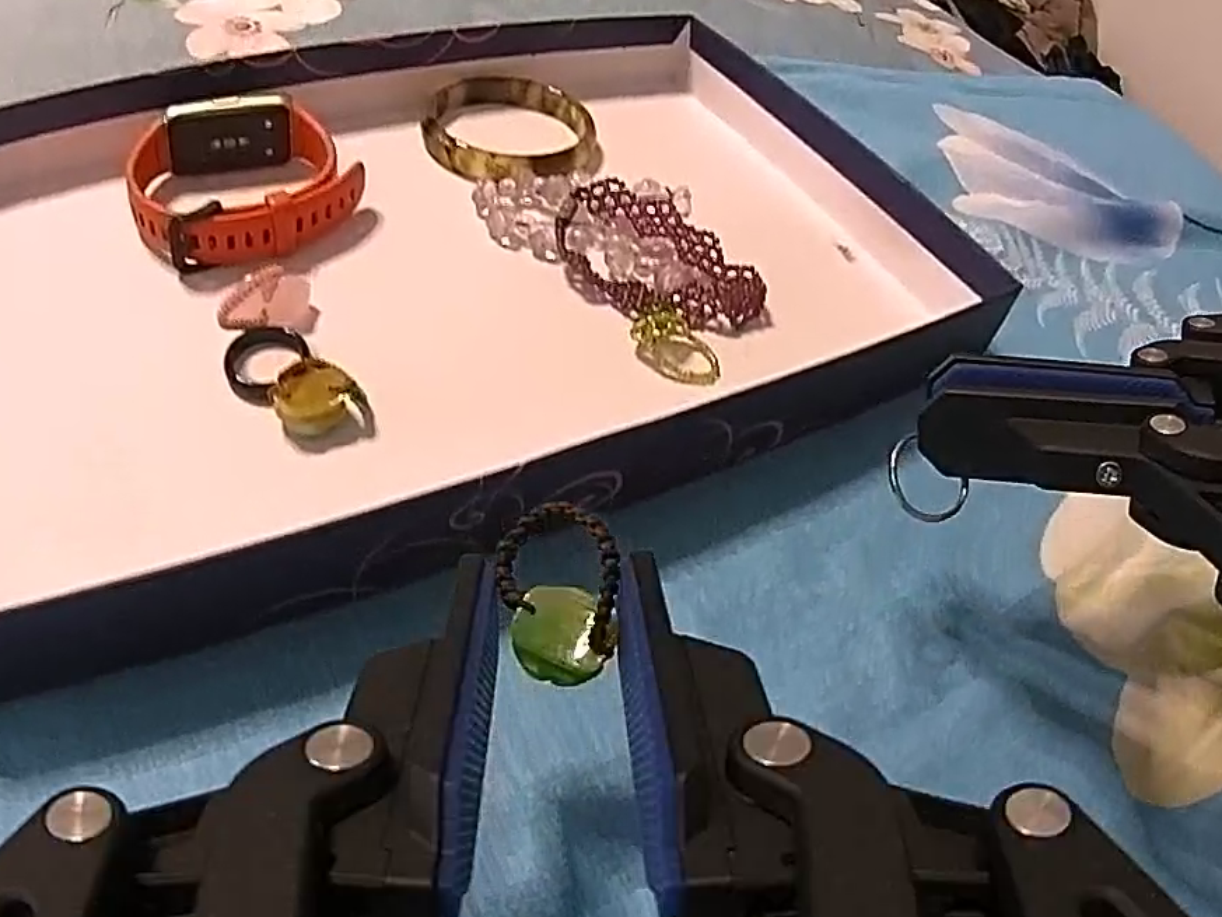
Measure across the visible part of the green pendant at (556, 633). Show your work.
Real size ~ 1.6 cm
Opposite edges: (543, 586), (572, 686)
Apparent size = sqrt((572 - 543)**2 + (686 - 586)**2) = 104 px
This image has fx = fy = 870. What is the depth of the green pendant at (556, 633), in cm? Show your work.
Depth = focal length * real size / apparent size = 870 * 1.6 / 104 = 13.4 cm
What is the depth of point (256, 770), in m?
0.074
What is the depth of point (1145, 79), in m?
1.338
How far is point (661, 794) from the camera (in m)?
0.075
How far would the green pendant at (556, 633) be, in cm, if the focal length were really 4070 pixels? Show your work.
Depth = focal length * real size / apparent size = 4070 * 1.6 / 104 = 62.6 cm
